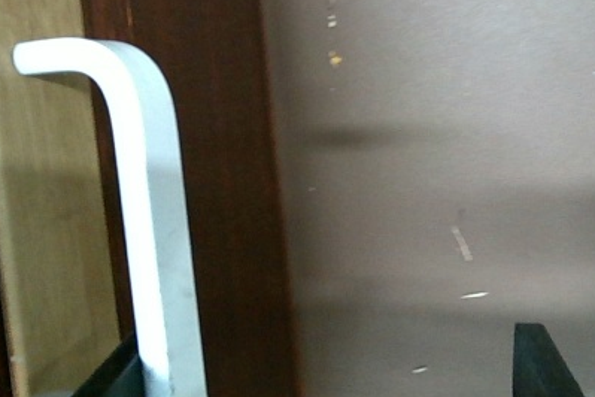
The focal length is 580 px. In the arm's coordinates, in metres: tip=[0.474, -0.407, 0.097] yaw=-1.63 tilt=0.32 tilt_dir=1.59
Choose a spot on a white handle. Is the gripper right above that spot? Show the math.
White handle: at (133, 85)
Spot straight below the gripper: (432, 228)
Error right in the picture ≈ -0.027 m
Error up in the picture ≈ 0.075 m
Picture right, in the arm's axes = (cos(yaw), sin(yaw)) = (cos(-1.63), sin(-1.63)) = (-0.059, -0.998)
Picture up, in the arm's axes = (-sin(yaw), cos(yaw)) = (0.998, -0.059)
Move = error right × picture right + error up × picture up = -0.027 × (-0.059, -0.998) + 0.075 × (0.998, -0.059) = (0.076, 0.023) m
Goal = tip + move = (0.474, -0.407) + (0.076, 0.023) = (0.550, -0.384) m
Distance to move = √(0.076² + 0.023²) = 0.079 m
Lined up (within 0.02 m)? 0.079 ≥ 0.02, so no
